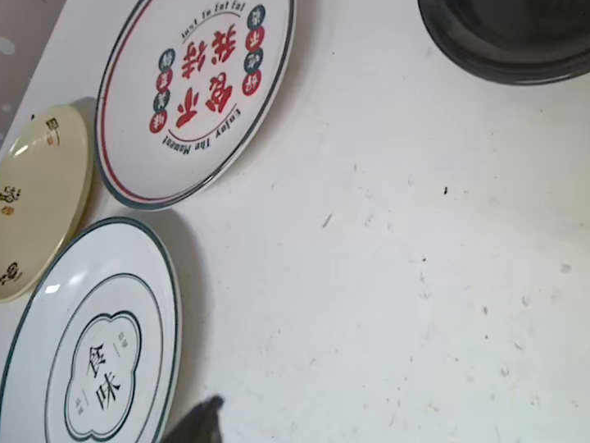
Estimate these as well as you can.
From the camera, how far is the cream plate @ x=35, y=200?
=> About 545mm from the camera.
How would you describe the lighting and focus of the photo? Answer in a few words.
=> Bright, even light, slightly soft focus
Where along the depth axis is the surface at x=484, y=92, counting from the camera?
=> Close to 265mm.
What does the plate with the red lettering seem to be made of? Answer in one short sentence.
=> It looks like glazed ceramic or melamine.
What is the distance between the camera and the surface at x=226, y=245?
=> Its depth is about 372mm.
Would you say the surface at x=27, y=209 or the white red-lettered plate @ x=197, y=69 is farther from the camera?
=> I'd go with the surface at x=27, y=209.
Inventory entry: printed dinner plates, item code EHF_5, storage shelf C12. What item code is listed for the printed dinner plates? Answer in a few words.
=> EHF_5
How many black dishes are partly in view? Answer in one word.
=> One
